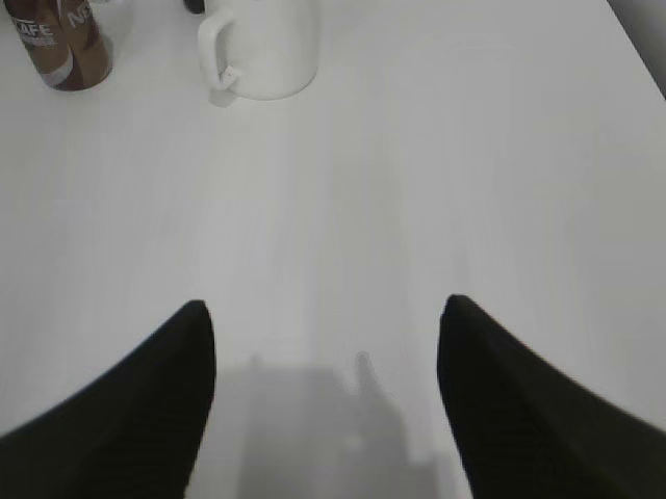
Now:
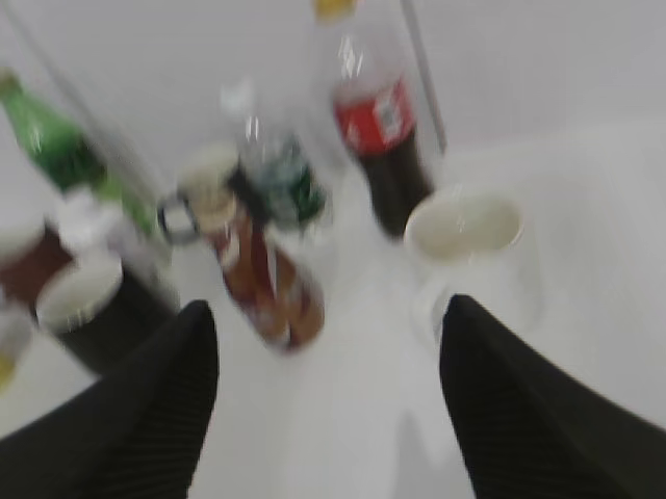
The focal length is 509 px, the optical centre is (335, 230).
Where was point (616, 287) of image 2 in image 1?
[357, 76]
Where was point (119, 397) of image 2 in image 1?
on the gripper
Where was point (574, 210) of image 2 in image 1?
[340, 29]
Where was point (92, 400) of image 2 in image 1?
on the gripper
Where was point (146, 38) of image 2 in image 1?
out of view
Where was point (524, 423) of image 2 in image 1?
on the gripper
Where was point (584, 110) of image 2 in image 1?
out of view
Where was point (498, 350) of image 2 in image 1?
on the gripper
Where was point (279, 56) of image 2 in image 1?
out of view
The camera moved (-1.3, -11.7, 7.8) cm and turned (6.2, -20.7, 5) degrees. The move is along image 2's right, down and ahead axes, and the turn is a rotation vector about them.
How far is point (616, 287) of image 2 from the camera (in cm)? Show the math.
Match in image 1: (357, 76)
Lens distortion: small
Without the rotation = (357, 76) rotated by (-6.2, 20.7, -5) degrees = (537, 115)
Parallax in y = 115 - 287 = -172 px
Pixels from centre = 115 - 230 = -115 px
Depth = (focal length * move down - pixels from centre * move ahead) / parallax = (509 * (-11.7) - (-115) * 7.8) / (-172) = (-5955.3 - (-897)) / (-172) = -5058.3 / (-172) = 29.4 cm
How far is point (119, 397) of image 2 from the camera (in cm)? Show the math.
Match in image 1: it moves with the camera, so can't triangulate
Depth ~ 7.8 cm
